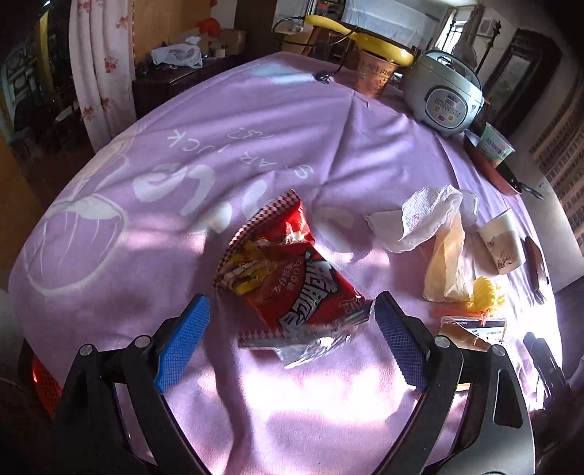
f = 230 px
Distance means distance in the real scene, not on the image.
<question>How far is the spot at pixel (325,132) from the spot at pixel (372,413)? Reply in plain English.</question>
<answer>approx 34.1 cm</answer>
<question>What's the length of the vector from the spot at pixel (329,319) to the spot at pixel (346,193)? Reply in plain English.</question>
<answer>Around 16.3 cm, point to point.</answer>
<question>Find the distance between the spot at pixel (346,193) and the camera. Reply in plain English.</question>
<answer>Around 24.0 cm.</answer>
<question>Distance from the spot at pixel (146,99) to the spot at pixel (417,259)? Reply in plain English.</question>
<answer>That's roughly 186.5 cm.</answer>
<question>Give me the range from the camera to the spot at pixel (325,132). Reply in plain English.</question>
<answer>The depth is 30.6 cm.</answer>
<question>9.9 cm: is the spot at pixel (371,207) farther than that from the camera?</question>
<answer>yes</answer>
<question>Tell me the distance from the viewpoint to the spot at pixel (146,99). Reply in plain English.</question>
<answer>Around 118.3 cm.</answer>
